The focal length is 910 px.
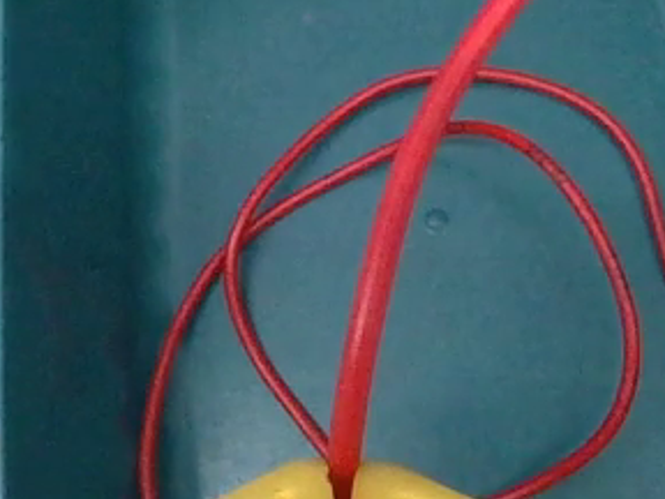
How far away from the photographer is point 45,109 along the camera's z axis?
0.18m

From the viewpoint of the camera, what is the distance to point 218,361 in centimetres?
21.6

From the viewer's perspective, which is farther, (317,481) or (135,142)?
(135,142)

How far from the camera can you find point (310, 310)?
0.709ft

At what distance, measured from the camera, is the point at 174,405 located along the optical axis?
0.701 feet

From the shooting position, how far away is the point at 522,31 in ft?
0.73

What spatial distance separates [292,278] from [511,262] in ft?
0.17

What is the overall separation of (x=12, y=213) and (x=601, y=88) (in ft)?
0.45

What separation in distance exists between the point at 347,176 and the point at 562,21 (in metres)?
0.07

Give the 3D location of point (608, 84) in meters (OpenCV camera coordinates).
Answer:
(0.066, -0.040, 0.216)

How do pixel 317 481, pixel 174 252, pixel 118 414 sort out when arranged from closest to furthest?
pixel 317 481, pixel 118 414, pixel 174 252

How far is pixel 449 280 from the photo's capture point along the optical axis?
213 mm

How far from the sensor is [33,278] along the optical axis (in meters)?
0.17

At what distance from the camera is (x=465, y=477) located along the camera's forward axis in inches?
8.05

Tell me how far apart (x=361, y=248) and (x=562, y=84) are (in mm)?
63

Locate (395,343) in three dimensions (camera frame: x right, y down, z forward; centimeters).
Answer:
(1.5, 2.1, 21.2)

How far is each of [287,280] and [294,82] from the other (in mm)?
51

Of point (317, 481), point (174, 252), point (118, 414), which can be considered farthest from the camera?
point (174, 252)

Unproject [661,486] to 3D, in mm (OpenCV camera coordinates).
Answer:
(70, 50, 198)

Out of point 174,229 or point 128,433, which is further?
point 174,229

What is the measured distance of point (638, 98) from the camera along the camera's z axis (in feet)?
0.70
